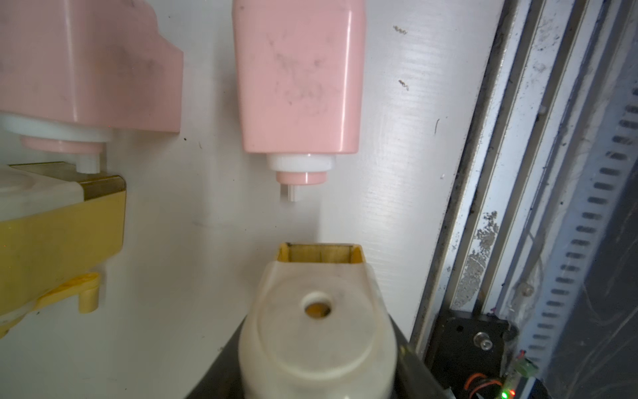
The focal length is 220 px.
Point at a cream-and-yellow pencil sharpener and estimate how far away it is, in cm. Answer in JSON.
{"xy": [316, 321], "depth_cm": 6.6}
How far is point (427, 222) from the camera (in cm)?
18.3
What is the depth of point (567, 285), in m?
0.19
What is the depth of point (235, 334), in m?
0.07
